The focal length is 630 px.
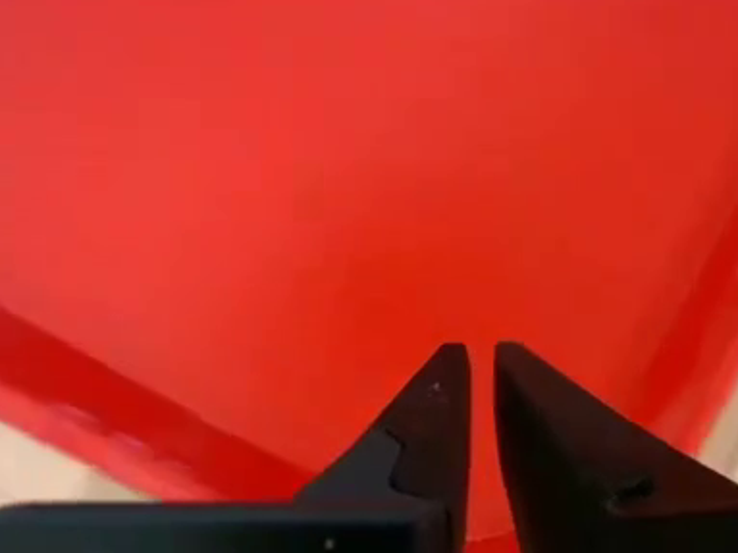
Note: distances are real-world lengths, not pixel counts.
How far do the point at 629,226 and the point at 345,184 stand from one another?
9.6 cm

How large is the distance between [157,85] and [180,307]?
0.07m

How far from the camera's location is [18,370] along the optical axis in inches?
7.69

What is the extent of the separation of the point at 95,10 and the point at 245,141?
5.8 centimetres

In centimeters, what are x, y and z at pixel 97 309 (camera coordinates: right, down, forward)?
(-8.3, 1.0, 19.9)

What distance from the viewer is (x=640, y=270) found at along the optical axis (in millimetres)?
206

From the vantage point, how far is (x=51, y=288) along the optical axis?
0.20 m

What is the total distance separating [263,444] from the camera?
0.20m

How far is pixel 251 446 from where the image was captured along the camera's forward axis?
20.5cm

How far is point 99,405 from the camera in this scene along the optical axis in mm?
199

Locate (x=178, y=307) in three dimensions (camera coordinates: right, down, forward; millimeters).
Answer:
(-59, 10, 201)

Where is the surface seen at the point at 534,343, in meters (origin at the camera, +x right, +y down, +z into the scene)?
(0.056, 0.023, 0.206)

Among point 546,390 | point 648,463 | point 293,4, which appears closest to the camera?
point 648,463

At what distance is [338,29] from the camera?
0.20 meters

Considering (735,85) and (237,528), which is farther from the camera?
(735,85)

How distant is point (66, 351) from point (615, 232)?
0.18 m

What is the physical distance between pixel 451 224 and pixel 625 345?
2.91 inches

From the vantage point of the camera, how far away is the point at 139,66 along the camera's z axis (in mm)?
195

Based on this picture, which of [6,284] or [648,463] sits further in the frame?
[6,284]

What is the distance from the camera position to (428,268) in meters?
0.20

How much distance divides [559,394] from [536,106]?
14.2 cm

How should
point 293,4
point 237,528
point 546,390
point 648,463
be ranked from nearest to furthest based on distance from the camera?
point 237,528 → point 648,463 → point 546,390 → point 293,4

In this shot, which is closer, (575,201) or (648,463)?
(648,463)
